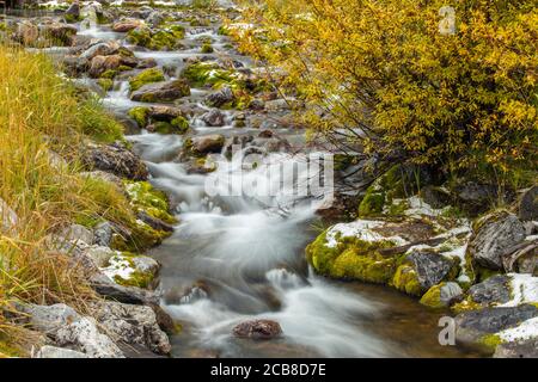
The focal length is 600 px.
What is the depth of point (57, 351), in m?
3.78
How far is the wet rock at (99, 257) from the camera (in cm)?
694.5
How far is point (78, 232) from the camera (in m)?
6.88
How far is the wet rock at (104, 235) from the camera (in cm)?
757.6
